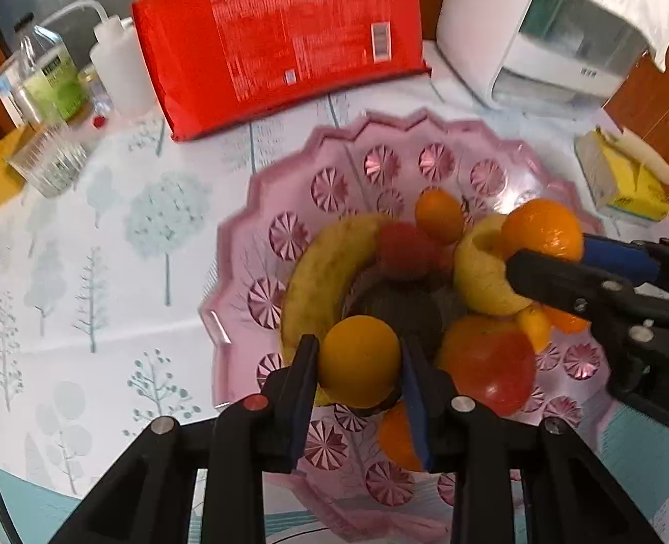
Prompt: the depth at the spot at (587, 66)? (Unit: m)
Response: Estimated at 0.205 metres.

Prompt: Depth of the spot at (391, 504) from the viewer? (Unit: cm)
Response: I'd say 12.5 centimetres.

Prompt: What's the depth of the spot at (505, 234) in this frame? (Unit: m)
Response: The spot at (505, 234) sits about 0.118 metres away.

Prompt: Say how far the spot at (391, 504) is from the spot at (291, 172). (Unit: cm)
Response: 19.6 centimetres or so.

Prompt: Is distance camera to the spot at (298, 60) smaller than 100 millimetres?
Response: No

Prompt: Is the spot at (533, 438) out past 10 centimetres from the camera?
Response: No

